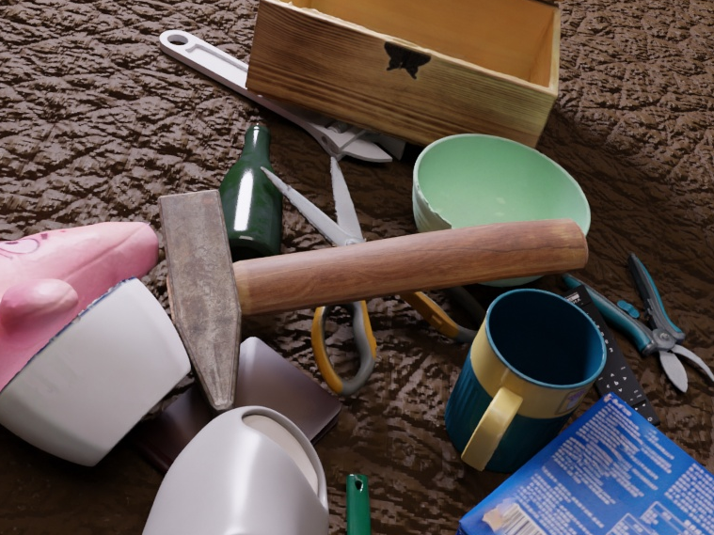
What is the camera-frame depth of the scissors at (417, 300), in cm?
65.5
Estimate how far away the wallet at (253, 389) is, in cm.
57.0
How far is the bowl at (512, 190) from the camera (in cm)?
72.8
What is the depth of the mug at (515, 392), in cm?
58.0
